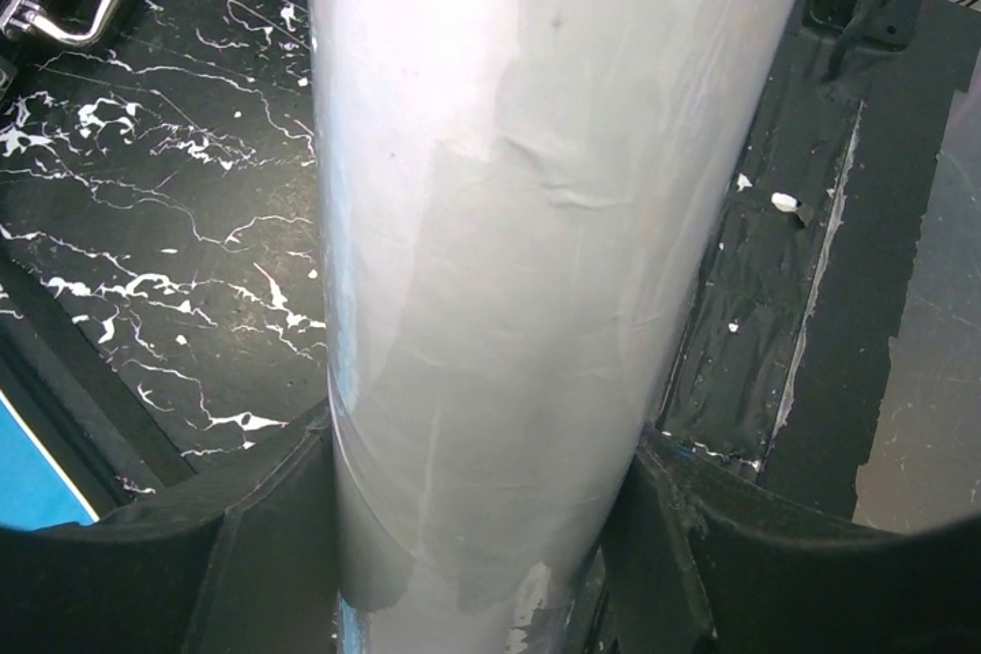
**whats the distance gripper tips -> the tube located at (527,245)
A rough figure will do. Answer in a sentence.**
Measured at the fingertips, my distance to the tube located at (527,245) is 0.09 m.

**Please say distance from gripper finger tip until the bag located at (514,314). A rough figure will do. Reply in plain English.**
Distance from the fingertips to the bag located at (514,314): 0.08 m.

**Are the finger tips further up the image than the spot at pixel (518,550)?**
Yes.

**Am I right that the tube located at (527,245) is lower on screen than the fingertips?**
No.

